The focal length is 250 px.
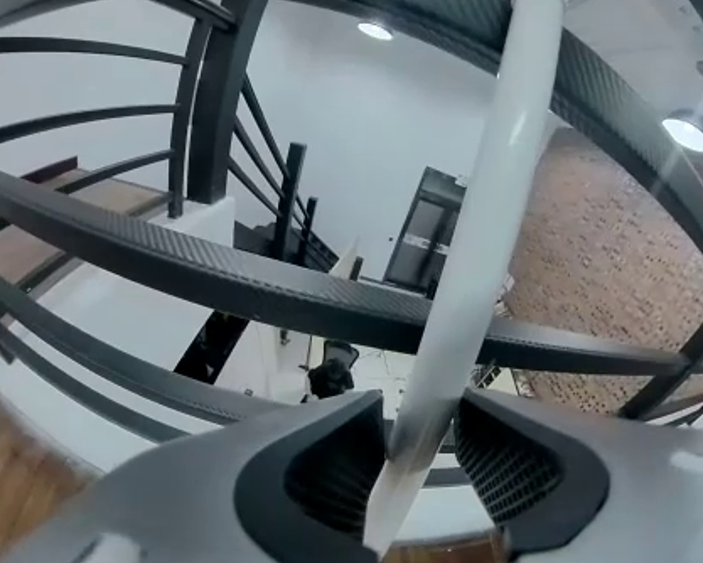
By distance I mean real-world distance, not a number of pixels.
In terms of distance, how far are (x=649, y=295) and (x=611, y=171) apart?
2.34 meters

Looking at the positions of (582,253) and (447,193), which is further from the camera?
(447,193)

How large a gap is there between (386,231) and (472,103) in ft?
11.31

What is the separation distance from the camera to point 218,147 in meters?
1.12

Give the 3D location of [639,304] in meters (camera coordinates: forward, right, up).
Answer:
(2.016, 3.731, -0.365)

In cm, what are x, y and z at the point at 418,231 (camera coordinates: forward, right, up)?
(605.8, 164.2, 124.4)

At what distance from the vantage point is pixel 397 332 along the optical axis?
162 millimetres

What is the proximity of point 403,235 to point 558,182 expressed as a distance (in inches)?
148.80

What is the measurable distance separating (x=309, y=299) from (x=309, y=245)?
16.486 feet

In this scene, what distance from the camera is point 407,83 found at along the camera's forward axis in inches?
161.55

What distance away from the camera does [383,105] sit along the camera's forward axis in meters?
4.38

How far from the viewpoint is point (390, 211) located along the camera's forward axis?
5.63 m

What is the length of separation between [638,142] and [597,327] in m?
4.36

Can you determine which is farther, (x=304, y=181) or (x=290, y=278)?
(x=304, y=181)

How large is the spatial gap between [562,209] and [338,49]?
17.813ft

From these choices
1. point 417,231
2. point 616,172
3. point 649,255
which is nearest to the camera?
point 649,255

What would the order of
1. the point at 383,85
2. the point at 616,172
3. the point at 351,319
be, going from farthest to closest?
the point at 383,85, the point at 616,172, the point at 351,319

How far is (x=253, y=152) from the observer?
1622mm

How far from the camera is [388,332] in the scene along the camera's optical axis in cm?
16.2

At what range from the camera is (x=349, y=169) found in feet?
16.77

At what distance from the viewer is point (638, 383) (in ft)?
5.76

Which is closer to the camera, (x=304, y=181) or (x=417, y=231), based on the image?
(x=304, y=181)

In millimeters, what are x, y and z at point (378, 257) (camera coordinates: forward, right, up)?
(6302, 658, 611)
